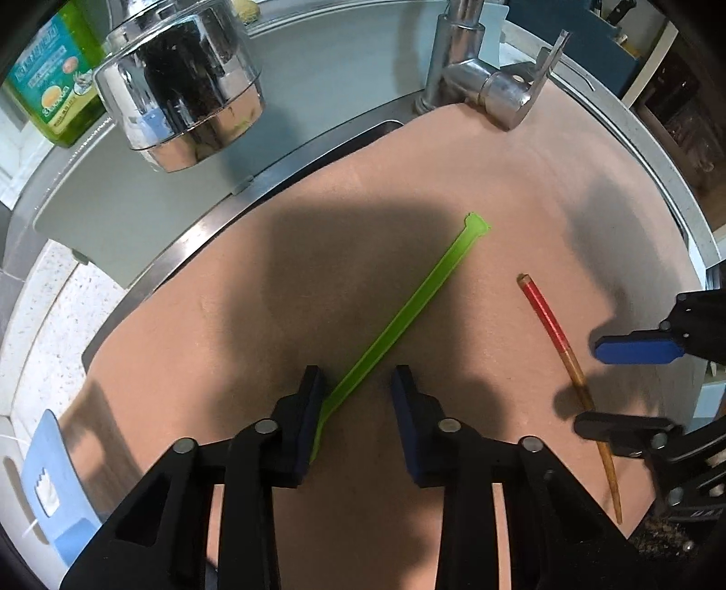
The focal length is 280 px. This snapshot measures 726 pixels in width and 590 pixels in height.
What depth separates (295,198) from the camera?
0.147 metres

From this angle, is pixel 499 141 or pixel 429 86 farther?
pixel 429 86

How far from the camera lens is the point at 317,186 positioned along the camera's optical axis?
14.8 centimetres

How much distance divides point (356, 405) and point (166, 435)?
113mm

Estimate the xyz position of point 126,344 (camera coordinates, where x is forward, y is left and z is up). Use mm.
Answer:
(132, 149, -28)

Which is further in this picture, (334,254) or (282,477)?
(334,254)

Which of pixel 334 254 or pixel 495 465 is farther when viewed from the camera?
pixel 334 254

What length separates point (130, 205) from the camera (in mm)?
129

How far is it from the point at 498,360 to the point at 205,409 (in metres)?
0.151

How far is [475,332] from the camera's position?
127mm

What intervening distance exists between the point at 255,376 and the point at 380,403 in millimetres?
60

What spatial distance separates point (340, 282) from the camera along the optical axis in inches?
5.27

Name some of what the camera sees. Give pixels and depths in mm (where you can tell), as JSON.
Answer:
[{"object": "brown mat", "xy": [218, 327], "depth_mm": 131}, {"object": "blue basket", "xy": [50, 477]}, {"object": "wooden chopstick", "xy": [547, 320], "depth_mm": 124}, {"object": "green plastic spoon", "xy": [409, 309], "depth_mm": 128}, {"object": "green detergent bottle", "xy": [50, 77]}, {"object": "tap", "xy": [481, 86], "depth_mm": 142}]

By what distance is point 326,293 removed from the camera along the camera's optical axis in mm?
133

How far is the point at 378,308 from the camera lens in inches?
5.13

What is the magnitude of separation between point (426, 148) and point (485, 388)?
14.5cm

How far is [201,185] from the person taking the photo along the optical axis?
16.2cm

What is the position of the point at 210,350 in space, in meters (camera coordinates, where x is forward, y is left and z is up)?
(0.128, 0.077, -0.025)
